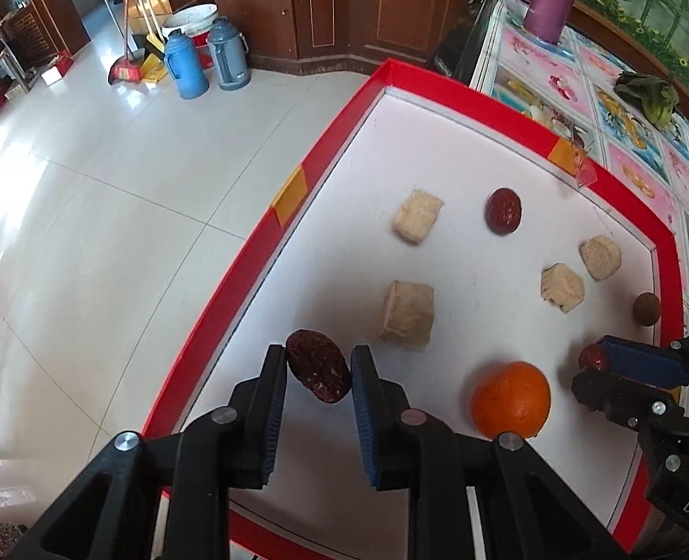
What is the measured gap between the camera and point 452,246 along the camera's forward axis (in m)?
0.157

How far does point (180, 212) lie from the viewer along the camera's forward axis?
1.015m

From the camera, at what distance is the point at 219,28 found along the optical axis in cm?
98.5

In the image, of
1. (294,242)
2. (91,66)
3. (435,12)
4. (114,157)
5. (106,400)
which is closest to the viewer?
(294,242)

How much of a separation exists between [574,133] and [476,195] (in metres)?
0.182

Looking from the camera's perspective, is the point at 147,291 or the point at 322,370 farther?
the point at 147,291

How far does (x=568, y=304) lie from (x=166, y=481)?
0.600 ft

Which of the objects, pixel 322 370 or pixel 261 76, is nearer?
pixel 322 370

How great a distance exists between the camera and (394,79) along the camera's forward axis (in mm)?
186

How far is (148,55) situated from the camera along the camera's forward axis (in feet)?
4.401

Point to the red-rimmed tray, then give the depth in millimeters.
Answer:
(236, 275), 124 millimeters

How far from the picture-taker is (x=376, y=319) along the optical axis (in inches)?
5.58

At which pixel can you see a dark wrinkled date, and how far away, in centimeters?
(318, 373), 11.2 centimeters

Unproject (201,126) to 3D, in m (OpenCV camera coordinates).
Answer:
(-0.597, -0.655, 1.177)

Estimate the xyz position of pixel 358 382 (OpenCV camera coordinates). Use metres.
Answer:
(0.005, 0.033, 0.102)

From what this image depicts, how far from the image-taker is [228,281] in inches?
4.76

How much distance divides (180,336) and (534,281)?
93.5 centimetres

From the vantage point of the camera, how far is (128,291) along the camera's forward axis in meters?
0.902

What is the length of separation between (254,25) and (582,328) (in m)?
1.597
